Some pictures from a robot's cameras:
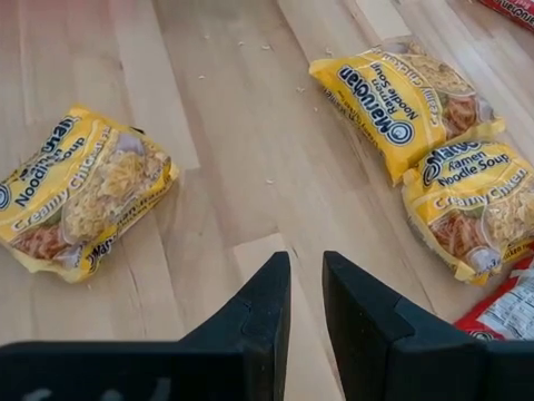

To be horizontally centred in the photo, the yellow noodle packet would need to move right.
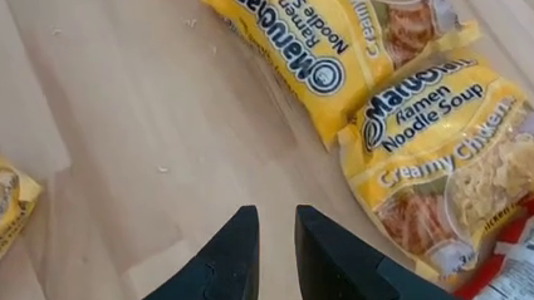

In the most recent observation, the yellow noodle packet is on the right.
